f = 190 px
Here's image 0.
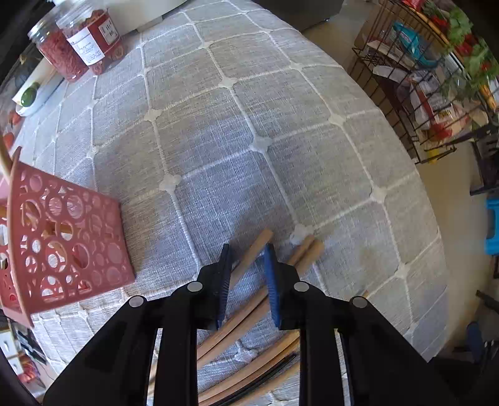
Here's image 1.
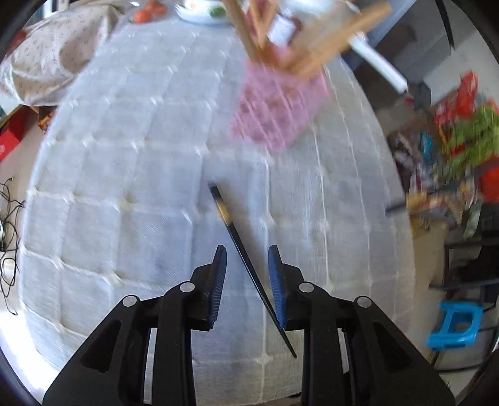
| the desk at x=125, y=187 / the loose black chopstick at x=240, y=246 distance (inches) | 5 |
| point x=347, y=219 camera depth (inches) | 9 |
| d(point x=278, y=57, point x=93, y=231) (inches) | 10 |
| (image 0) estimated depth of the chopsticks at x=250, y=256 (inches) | 5 |
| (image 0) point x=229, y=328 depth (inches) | 4 |
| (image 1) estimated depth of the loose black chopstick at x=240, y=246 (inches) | 7 |
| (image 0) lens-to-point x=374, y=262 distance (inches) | 5 |
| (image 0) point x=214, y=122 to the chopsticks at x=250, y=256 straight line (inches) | 4 |
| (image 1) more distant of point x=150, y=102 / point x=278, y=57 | point x=150, y=102 |
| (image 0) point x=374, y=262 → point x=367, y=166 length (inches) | 3 |
